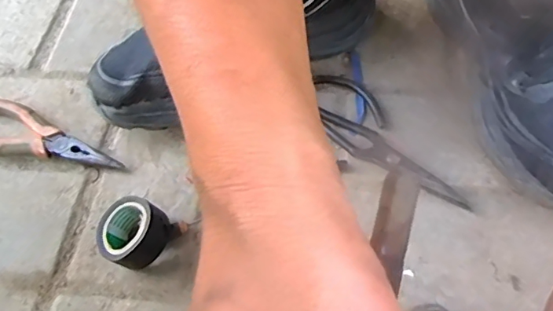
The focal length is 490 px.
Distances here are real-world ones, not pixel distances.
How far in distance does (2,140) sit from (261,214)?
363 millimetres

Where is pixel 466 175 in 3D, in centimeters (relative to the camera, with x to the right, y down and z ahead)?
(15.0, 1.6, 38.6)

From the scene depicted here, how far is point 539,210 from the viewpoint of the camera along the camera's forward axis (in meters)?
0.37

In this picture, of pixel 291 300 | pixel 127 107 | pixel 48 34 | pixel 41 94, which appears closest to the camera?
pixel 291 300

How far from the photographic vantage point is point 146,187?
0.40 m

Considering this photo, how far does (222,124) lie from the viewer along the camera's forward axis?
14.2 cm

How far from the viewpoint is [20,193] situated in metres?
0.41

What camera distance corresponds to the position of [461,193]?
14.87 inches

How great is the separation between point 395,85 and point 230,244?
34.2cm

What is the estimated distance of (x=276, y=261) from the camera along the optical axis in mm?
130

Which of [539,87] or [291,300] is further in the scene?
[539,87]

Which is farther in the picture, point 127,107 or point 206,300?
point 127,107

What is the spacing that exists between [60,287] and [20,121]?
164 millimetres

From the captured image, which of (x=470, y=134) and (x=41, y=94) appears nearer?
(x=470, y=134)

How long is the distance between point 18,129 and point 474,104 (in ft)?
1.30

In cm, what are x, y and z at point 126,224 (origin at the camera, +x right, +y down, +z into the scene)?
(-11.3, 5.2, 37.1)

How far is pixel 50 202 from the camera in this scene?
399 mm

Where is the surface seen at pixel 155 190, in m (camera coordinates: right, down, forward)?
(-0.098, 0.028, 0.399)

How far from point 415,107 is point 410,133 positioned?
28mm

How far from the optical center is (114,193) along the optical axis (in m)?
0.40

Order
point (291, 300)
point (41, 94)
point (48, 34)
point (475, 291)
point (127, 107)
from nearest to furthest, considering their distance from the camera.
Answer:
1. point (291, 300)
2. point (475, 291)
3. point (127, 107)
4. point (41, 94)
5. point (48, 34)

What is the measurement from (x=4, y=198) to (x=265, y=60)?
1.131 feet

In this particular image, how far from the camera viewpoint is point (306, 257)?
0.426 feet
